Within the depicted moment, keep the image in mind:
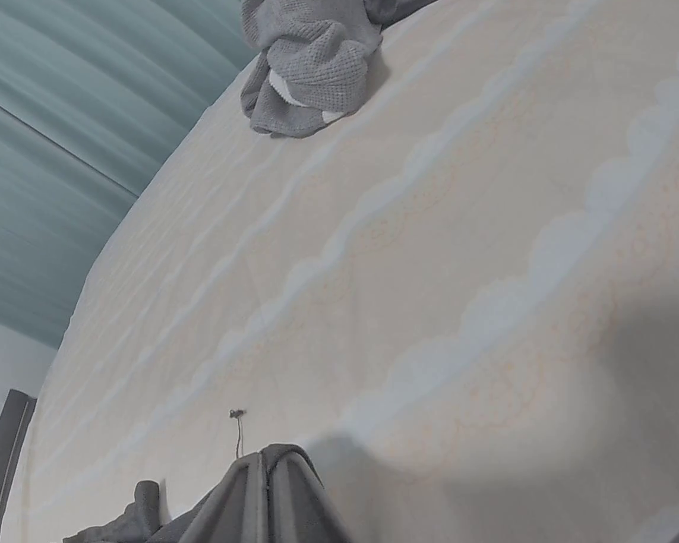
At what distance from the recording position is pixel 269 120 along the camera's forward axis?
24.6 centimetres

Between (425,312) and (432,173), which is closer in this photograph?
(425,312)

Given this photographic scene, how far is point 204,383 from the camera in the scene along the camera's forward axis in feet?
0.51

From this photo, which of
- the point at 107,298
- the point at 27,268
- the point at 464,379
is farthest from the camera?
the point at 27,268

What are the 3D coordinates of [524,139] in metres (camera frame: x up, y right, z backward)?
(0.052, 0.075, -0.114)

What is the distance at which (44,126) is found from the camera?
907 mm

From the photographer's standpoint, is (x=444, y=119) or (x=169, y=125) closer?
(x=444, y=119)

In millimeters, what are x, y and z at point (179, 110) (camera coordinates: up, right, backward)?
(717, -651, -1136)

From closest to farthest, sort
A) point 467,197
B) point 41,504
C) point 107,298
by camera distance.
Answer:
1. point 467,197
2. point 41,504
3. point 107,298

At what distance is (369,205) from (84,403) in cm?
40.2

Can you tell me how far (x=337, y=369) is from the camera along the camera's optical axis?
4.43 inches

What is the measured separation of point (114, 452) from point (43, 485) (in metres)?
0.31

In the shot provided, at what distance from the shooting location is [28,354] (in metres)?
1.48

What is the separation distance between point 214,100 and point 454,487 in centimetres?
146.1

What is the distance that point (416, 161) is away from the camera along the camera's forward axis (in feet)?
0.48

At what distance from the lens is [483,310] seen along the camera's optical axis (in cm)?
9.4

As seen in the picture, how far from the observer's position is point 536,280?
0.290ft

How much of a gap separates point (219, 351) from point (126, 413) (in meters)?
0.13

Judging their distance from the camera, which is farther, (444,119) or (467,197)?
(444,119)

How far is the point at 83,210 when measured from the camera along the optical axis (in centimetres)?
121.3

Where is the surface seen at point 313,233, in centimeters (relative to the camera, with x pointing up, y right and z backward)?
(2.0, -1.3, -16.5)

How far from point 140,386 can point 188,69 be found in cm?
134.1

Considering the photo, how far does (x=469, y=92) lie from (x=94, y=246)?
184.0 centimetres
